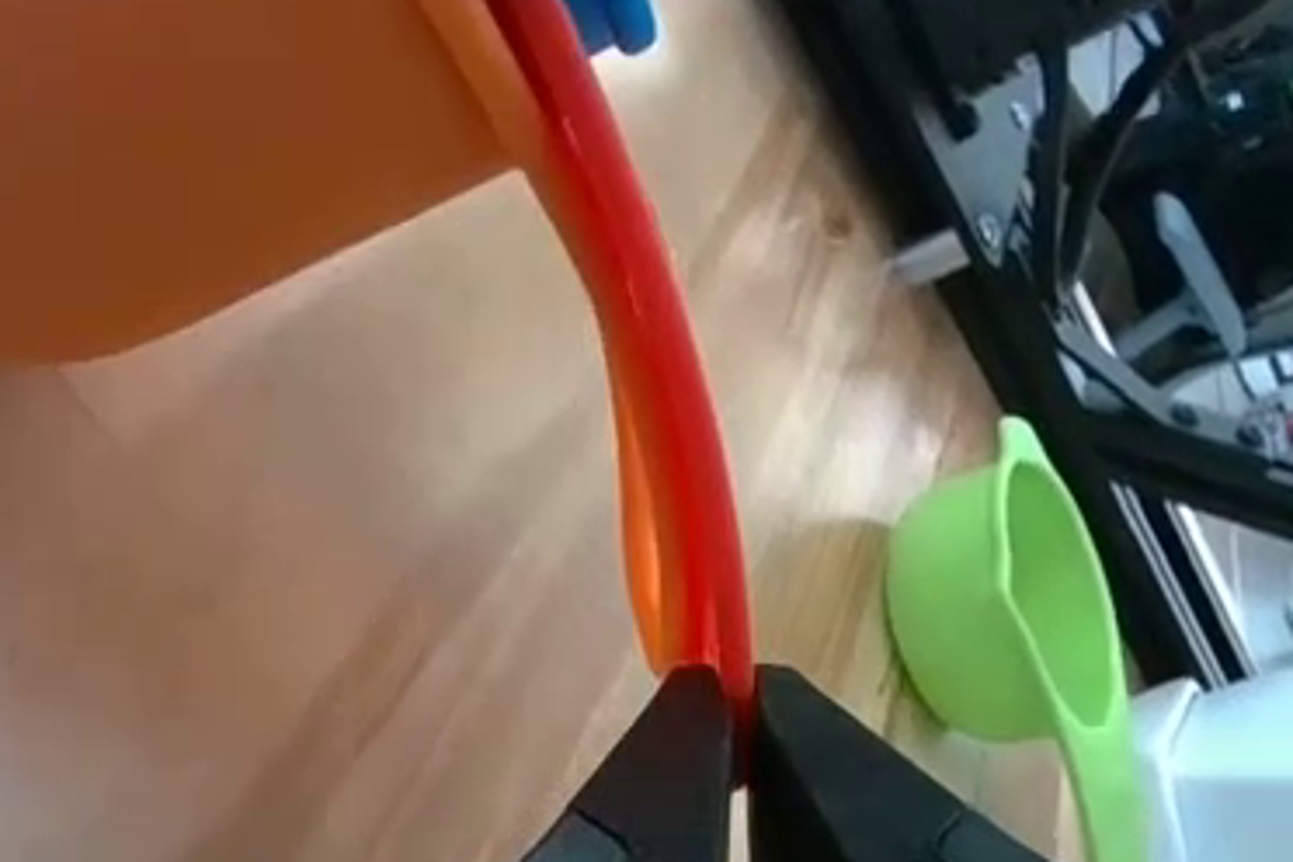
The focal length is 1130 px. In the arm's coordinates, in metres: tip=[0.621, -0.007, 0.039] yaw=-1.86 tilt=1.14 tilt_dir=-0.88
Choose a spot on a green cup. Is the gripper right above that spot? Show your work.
Green cup: at (999, 592)
Where the gripper would land: (430, 805)
Offset right in the image ≈ 0.121 m
Offset up in the image ≈ 0.064 m
Image right, in the arm's axes = (cos(yaw), sin(yaw)) = (cos(-1.86), sin(-1.86)) = (-0.285, -0.958)
Image up, in the arm's axes = (-sin(yaw), cos(yaw)) = (0.958, -0.285)
Move = offset right · image right + offset up · image up = 0.121 · (-0.285, -0.958) + 0.064 · (0.958, -0.285) = (0.027, -0.134) m
Goal = tip + move = (0.621, -0.007) + (0.027, -0.134) = (0.648, -0.141) m
Distance to move = √(0.027² + (-0.134)²) = 0.137 m
Lined up (within 0.02 m)? 0.137 ≥ 0.02, so no
